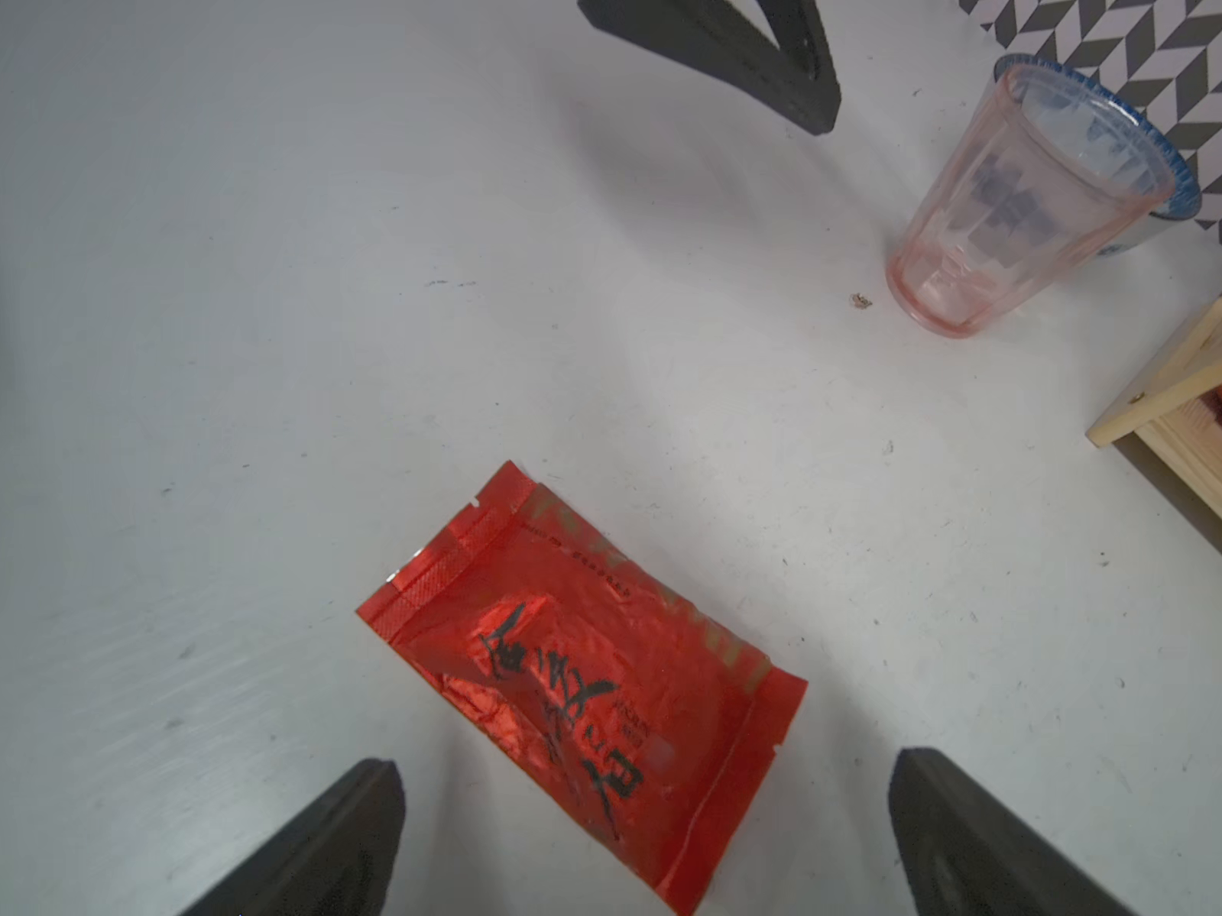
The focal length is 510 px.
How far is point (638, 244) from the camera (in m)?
0.221
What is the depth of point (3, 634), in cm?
11.3
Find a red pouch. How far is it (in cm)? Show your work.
Pixel: (640, 710)
Opposite edges: (444, 528), (749, 804)
Size in the image = √((749 - 444)² + (804 - 528)²) = 411 px
Physical size ≈ 10.5 cm
Depth = focal length · physical size / size in the image = 510 · 10.5 / 411 = 13.0 cm
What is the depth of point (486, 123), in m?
0.231
